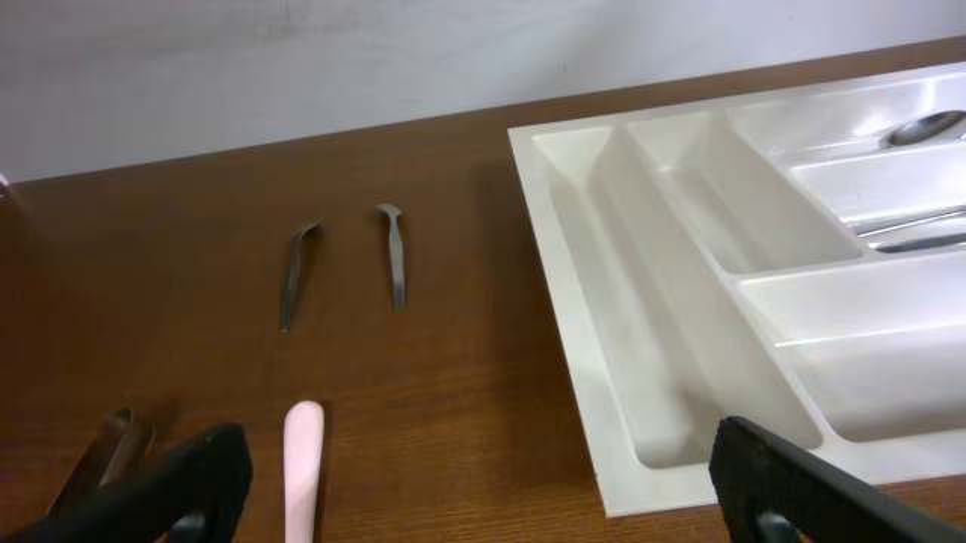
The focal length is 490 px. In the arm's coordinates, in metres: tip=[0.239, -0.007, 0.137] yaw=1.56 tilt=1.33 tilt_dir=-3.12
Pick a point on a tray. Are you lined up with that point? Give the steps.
Tray: at (663, 347)
Spot straight below the gripper: below the picture
Error right in the picture: about 0.090 m
Error up in the picture: about 0.145 m
Picture right, in the arm's axes = (cos(yaw), sin(yaw)) = (cos(1.56), sin(1.56)) = (0.011, 1.000)
Picture up, in the arm's axes = (-sin(yaw), cos(yaw)) = (-1.000, 0.011)
Move = error right * picture right + error up * picture up = 0.090 * (0.011, 1.000) + 0.145 * (-1.000, 0.011) = (-0.144, 0.092) m
Target = tip + move = (0.239, -0.007) + (-0.144, 0.092) = (0.095, 0.085) m
Distance to move = sqrt((-0.144)^2 + 0.092^2) = 0.171 m
Lined up (within 0.02 m)? 0.171 >= 0.02, so no
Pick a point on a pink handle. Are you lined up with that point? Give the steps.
Pink handle: at (304, 451)
Spot straight below the gripper: below the picture
Error right in the picture: about -0.113 m
Error up in the picture: about 0.086 m
Picture right, in the arm's axes = (cos(yaw), sin(yaw)) = (cos(1.56), sin(1.56)) = (0.011, 1.000)
Picture up, in the arm's axes = (-sin(yaw), cos(yaw)) = (-1.000, 0.011)
Move = error right * picture right + error up * picture up = -0.113 * (0.011, 1.000) + 0.086 * (-1.000, 0.011) = (-0.087, -0.112) m
Target = tip + move = (0.239, -0.007) + (-0.087, -0.112) = (0.152, -0.119) m
Distance to move = sqrt((-0.087)^2 + (-0.112)^2) = 0.142 m
Lined up (within 0.02 m)? 0.142 >= 0.02, so no
